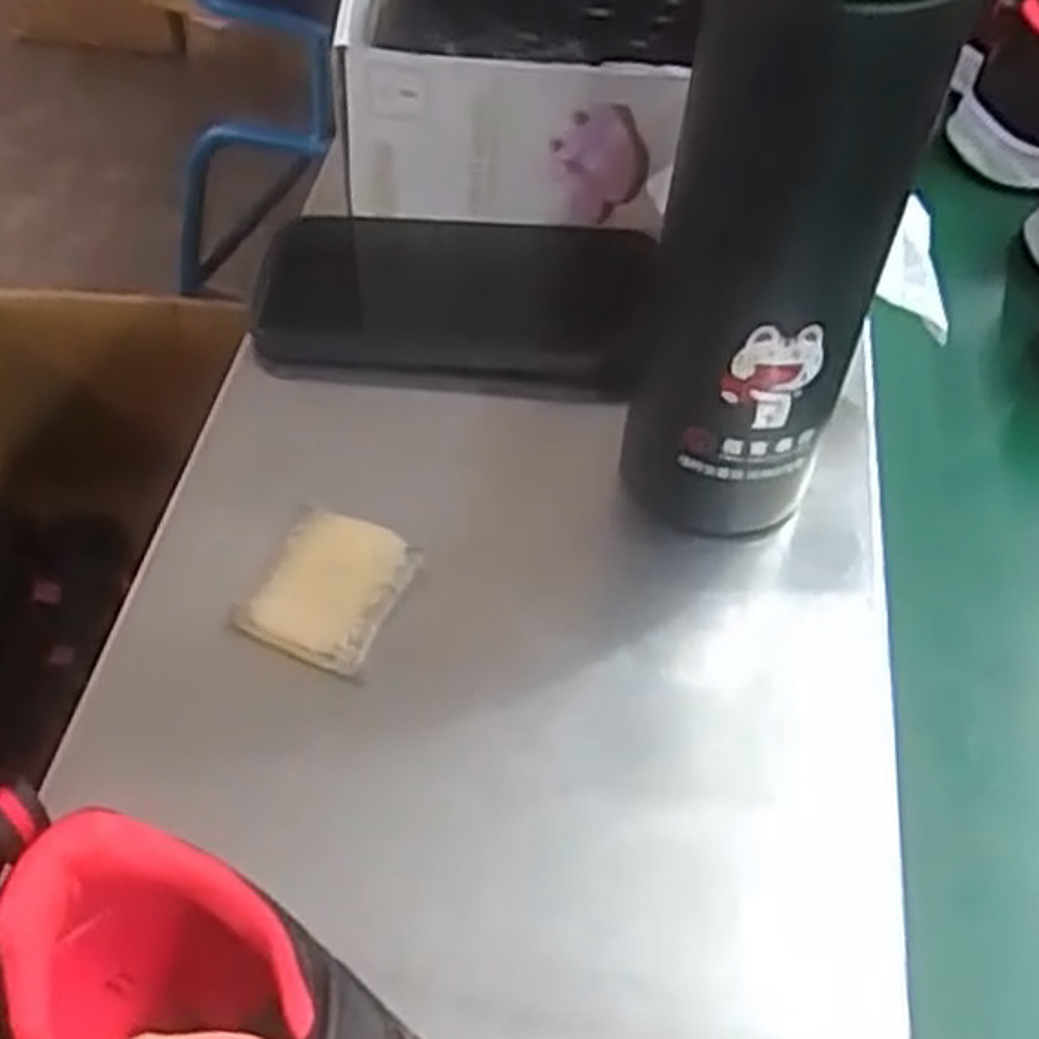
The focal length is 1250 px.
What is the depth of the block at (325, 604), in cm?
40.9
